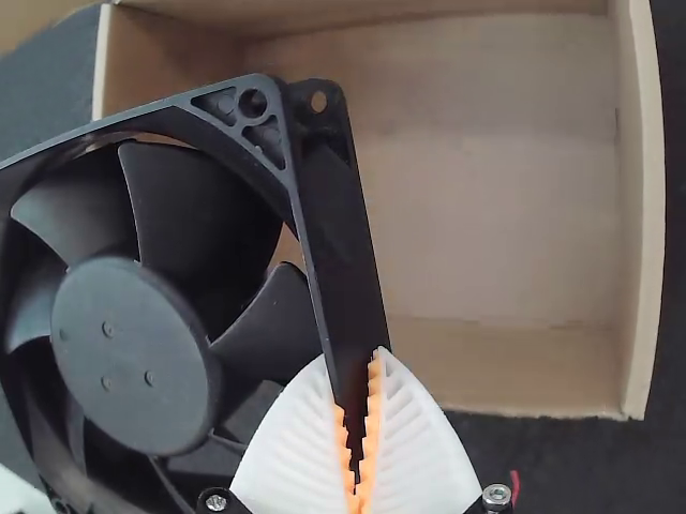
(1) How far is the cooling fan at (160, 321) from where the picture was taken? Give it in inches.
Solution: 5 in
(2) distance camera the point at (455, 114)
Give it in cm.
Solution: 22 cm
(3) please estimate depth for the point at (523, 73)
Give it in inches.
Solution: 8 in
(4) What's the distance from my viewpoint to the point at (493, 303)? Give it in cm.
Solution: 22 cm
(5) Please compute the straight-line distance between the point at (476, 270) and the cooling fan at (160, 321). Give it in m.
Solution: 0.13 m
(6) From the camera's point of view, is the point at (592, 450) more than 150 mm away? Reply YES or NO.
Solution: YES
